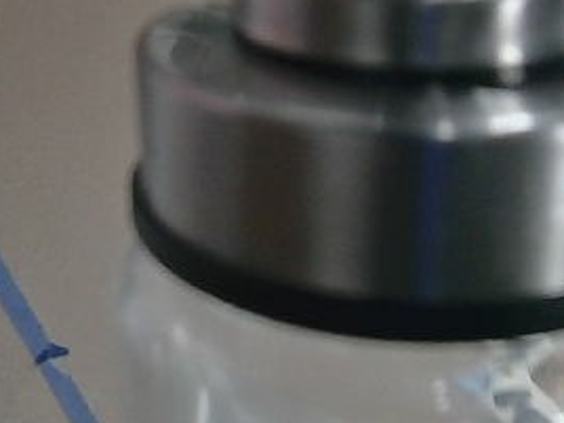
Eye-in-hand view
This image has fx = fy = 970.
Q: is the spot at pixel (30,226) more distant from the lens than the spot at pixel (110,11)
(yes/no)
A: no
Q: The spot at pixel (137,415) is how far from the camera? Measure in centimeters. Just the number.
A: 30.2
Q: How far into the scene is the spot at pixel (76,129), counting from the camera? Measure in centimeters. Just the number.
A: 34.3
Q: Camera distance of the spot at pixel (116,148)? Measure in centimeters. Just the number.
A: 36.1
